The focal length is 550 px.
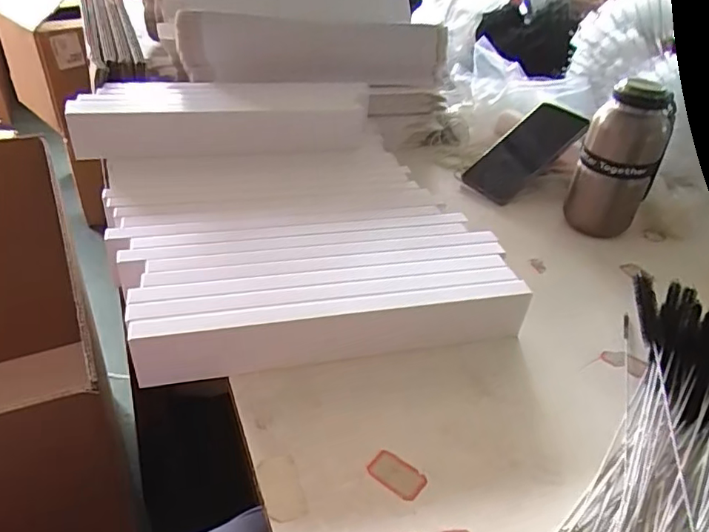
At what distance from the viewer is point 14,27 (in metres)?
1.880

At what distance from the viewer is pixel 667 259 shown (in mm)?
603

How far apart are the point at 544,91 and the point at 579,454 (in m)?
0.529

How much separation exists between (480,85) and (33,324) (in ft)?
3.148

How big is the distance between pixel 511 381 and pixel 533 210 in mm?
278

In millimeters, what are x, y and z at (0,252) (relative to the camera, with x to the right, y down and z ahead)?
(-658, -25, 1022)

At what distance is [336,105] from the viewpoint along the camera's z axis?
627 millimetres

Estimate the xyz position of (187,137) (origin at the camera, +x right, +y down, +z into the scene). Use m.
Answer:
(-0.180, -0.138, 0.590)

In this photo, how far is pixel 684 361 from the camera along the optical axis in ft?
1.388

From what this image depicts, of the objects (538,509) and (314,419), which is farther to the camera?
(314,419)

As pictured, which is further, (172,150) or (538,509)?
(172,150)

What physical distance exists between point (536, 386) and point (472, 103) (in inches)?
19.35

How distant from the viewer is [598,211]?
60.2 centimetres

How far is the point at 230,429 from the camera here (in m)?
0.961

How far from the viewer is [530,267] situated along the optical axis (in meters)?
0.569

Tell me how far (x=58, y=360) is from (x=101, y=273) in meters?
0.300

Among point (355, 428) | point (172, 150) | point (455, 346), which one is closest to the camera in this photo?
point (355, 428)

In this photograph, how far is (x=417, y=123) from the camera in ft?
2.455

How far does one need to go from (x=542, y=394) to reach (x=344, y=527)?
7.39 inches

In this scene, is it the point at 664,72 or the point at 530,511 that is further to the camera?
the point at 664,72

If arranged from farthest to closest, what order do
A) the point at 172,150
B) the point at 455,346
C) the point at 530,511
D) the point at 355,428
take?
the point at 172,150, the point at 455,346, the point at 355,428, the point at 530,511

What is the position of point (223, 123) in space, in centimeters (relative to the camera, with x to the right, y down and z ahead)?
(-14.0, -15.2, 58.6)

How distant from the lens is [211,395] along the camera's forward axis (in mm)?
966
